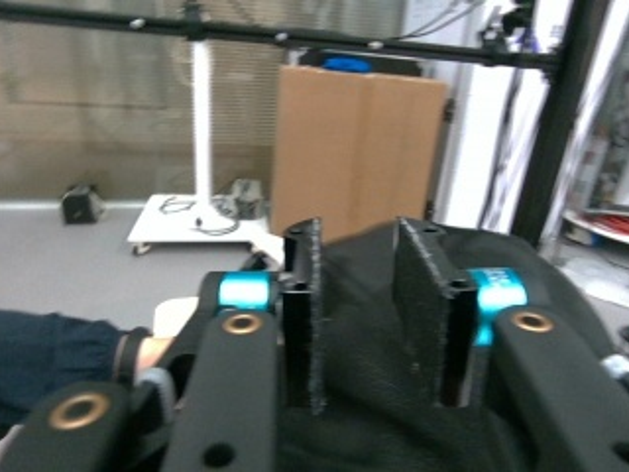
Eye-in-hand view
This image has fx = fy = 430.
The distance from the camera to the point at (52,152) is 205 cm.
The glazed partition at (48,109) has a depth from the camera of 197 cm.
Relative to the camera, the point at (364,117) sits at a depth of 179 cm.
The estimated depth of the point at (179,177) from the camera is 224 cm.
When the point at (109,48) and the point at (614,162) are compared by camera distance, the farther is the point at (614,162).
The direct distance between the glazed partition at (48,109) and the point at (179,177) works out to 66 cm.
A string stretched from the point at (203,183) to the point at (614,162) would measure 247 cm.
